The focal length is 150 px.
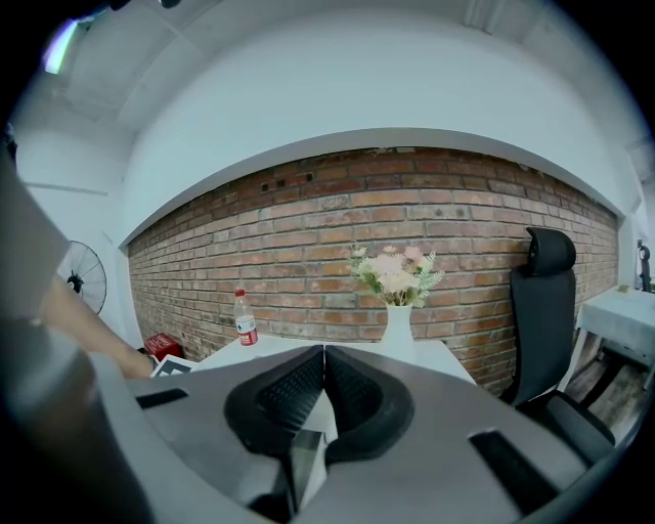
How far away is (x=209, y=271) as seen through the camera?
654mm

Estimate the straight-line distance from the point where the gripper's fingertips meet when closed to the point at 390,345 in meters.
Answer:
0.285

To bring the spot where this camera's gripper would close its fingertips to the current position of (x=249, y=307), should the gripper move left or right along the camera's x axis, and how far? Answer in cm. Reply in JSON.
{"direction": "left", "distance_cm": 25.2}

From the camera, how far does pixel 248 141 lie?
41.5cm

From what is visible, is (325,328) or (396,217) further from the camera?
(325,328)

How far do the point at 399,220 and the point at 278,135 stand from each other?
0.471m

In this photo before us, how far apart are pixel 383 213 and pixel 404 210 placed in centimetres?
7.1

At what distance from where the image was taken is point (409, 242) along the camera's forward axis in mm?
455

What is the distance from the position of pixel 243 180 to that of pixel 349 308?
2.257 feet

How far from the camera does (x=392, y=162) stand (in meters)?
0.447

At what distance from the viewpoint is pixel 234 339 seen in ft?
2.100

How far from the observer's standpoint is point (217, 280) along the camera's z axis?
0.642 meters

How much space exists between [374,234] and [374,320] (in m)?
0.286

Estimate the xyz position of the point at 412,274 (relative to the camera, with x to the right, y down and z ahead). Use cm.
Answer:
(17.6, 2.0, 29.5)

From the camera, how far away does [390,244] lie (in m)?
0.470

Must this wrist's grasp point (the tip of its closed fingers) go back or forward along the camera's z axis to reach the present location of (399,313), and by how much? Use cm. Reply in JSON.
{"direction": "forward", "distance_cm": 19.2}

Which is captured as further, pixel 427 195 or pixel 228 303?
pixel 228 303

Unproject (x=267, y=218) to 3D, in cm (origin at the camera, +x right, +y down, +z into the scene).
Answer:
(-23.3, -18.0, 56.2)

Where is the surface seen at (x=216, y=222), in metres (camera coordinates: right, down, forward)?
(-0.528, -0.202, 0.627)

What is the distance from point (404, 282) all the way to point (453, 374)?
291mm

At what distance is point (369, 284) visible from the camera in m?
0.336

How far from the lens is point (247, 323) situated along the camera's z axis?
44.8 cm

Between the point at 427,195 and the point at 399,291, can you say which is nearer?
the point at 399,291

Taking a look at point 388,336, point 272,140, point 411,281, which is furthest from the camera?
point 272,140

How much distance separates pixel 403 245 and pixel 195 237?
38.11 inches

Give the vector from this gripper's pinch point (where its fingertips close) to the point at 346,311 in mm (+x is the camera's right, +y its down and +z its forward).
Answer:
(70, 106, 407)

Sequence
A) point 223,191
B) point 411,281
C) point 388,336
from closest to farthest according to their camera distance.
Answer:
point 411,281, point 388,336, point 223,191
